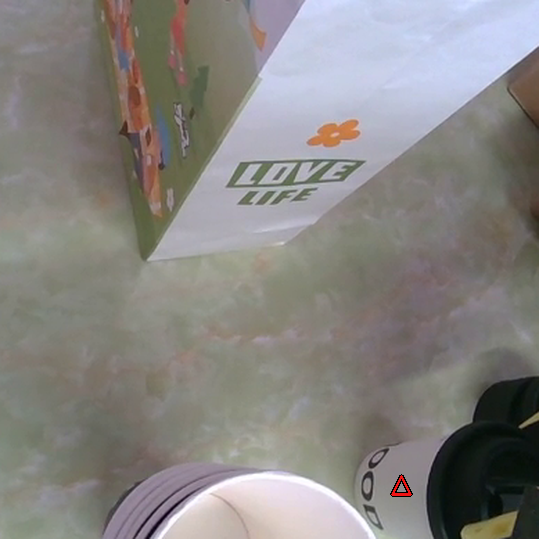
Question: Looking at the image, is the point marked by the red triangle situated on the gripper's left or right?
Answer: right

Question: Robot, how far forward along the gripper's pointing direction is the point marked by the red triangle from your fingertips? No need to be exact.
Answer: 0.17 m

